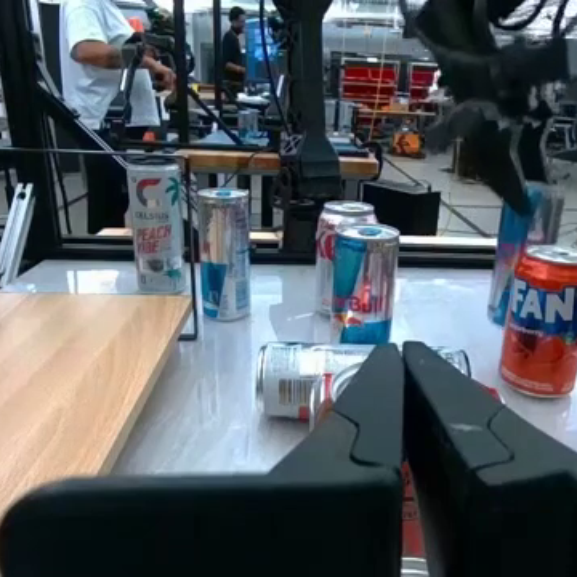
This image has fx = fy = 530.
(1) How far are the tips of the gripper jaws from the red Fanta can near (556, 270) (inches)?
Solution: around 13.4 inches
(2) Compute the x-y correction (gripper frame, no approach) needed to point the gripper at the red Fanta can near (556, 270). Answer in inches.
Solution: 6.1 inches to the right, then 3.0 inches down
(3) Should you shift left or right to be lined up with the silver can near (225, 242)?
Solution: left
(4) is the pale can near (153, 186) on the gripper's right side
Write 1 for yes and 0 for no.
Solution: 0
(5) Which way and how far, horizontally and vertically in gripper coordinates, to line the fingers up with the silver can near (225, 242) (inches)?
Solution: 5.3 inches to the left, then 3.4 inches down
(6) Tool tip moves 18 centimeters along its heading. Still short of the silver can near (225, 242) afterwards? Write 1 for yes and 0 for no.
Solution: 1
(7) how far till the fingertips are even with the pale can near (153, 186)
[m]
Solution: around 0.350 meters
